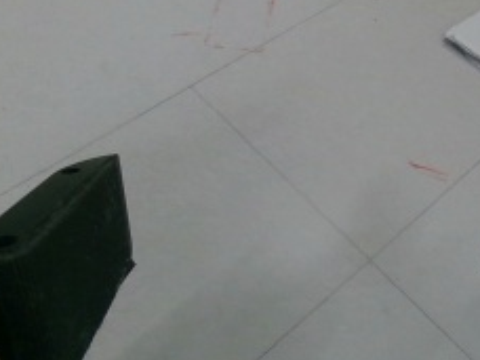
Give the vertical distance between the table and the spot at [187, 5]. approx. 0.0 centimeters
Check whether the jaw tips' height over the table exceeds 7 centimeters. no
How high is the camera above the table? approx. 12.9 centimeters
